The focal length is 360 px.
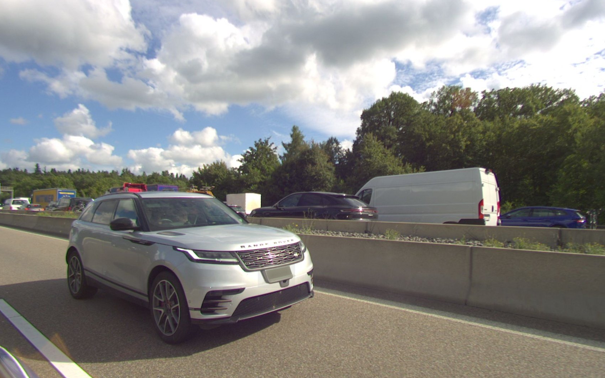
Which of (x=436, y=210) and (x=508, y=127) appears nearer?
(x=436, y=210)

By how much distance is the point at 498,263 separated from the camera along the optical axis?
4.89 m

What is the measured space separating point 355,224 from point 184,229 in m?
3.84

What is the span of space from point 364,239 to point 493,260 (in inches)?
84.7

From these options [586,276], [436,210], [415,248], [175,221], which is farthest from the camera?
[436,210]

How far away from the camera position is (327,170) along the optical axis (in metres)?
49.0

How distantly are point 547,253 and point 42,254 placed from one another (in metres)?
12.8

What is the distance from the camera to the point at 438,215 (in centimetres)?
1167

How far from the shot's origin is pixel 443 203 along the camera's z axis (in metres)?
11.6

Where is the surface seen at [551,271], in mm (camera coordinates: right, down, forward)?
(3124, 1006, 4413)

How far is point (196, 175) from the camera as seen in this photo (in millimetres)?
64324

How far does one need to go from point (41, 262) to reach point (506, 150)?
147 feet

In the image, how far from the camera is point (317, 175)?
152ft

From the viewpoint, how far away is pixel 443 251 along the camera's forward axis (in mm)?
5402

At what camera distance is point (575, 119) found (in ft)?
124

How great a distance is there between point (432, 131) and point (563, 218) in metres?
34.7

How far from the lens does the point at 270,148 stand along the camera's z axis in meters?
59.6

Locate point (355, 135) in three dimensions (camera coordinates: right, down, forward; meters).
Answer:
(9.15, -8.99, 62.02)

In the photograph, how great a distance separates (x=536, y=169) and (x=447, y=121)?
11.4 m

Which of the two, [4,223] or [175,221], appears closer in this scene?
[175,221]

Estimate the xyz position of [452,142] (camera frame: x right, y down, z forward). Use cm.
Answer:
(1822, -546, 4330)

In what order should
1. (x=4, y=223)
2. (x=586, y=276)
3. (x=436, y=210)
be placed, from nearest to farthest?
(x=586, y=276) < (x=436, y=210) < (x=4, y=223)

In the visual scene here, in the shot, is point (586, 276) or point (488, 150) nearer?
point (586, 276)
